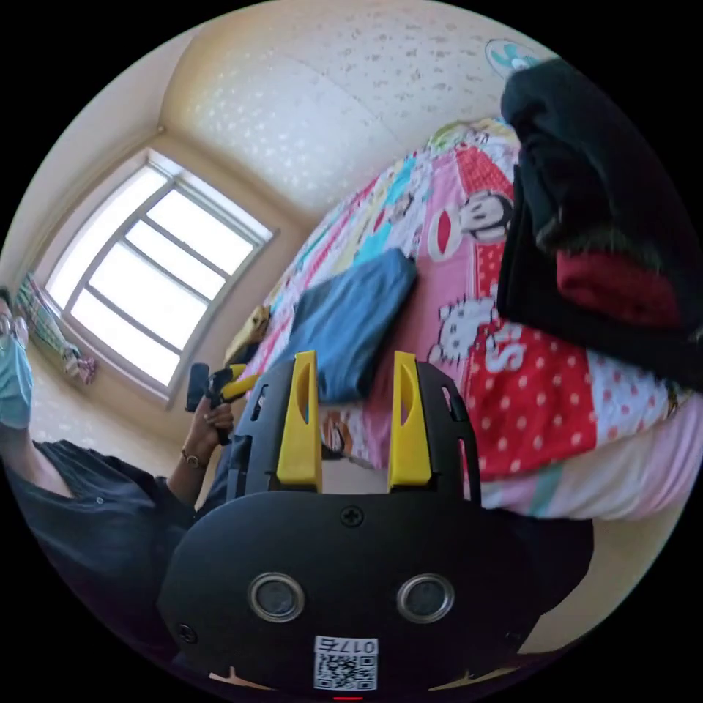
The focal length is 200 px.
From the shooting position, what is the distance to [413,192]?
1.726 feet

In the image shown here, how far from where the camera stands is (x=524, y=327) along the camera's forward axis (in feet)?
0.482

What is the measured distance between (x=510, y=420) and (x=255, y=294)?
6.723 ft

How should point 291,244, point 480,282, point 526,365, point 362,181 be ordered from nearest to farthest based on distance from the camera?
point 526,365, point 480,282, point 362,181, point 291,244

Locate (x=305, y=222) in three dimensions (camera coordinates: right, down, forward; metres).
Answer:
(-0.504, -1.496, 1.913)

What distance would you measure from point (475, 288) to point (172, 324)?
2.211 meters

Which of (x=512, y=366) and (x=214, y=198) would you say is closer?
(x=512, y=366)

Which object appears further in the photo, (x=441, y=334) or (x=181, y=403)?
(x=181, y=403)

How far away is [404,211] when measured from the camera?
1.626 ft

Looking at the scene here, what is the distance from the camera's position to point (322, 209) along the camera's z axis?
1.720m

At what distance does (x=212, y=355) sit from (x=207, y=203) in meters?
1.684

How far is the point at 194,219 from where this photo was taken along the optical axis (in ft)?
4.865

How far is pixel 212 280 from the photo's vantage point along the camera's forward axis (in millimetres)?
1676

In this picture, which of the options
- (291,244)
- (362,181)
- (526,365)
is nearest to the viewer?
(526,365)

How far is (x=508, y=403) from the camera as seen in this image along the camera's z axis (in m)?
0.136

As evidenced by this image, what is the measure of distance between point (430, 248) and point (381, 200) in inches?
24.68

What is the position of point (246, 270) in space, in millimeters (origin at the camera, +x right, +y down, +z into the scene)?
(-1014, -855, 1712)

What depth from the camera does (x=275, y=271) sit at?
1854 millimetres

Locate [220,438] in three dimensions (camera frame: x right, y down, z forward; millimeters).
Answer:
(-315, 188, 414)

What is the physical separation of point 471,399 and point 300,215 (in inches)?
94.74

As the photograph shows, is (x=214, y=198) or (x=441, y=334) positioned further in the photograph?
(x=214, y=198)

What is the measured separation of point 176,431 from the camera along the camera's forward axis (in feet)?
4.479

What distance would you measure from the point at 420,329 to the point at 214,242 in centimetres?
239.4
